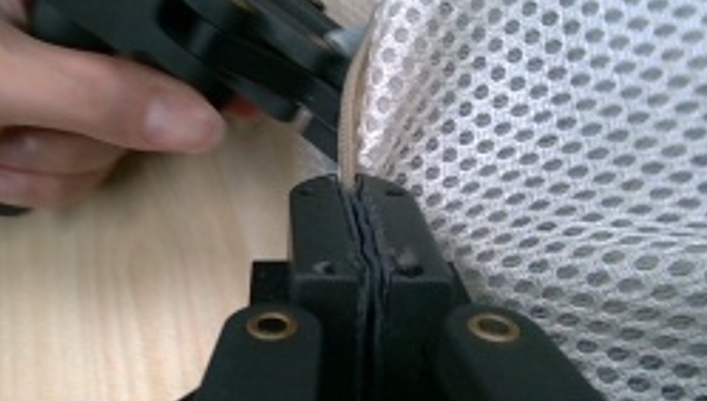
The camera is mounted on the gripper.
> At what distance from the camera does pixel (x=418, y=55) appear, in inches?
4.8 in.
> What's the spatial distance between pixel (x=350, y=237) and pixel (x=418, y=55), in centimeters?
4.8 cm.
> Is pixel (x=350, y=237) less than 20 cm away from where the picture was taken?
Yes.
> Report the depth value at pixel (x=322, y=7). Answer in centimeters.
19.2 cm.
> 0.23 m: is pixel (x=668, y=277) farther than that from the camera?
No.
